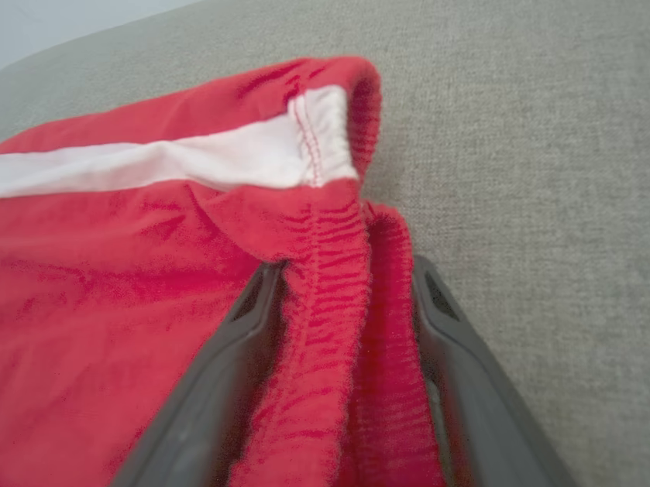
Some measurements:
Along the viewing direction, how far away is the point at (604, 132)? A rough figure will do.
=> Maybe 0.10m.
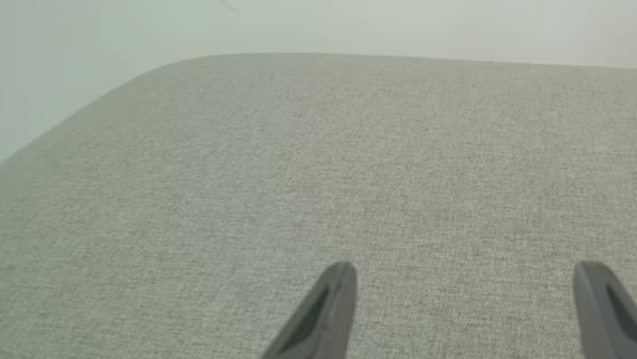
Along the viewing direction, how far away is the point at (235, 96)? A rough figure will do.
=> Maybe 0.42m.
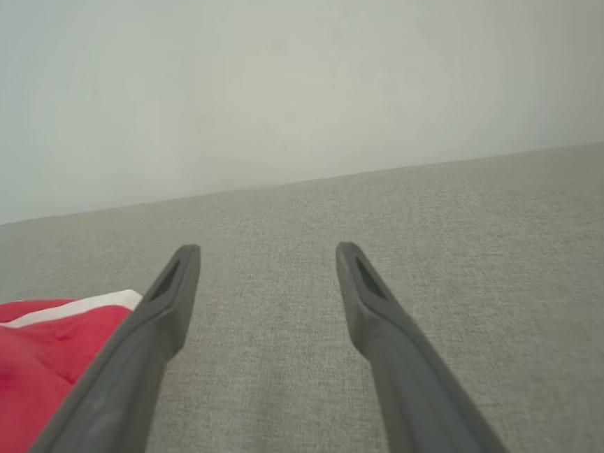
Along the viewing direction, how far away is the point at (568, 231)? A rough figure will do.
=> Maybe 0.23m.
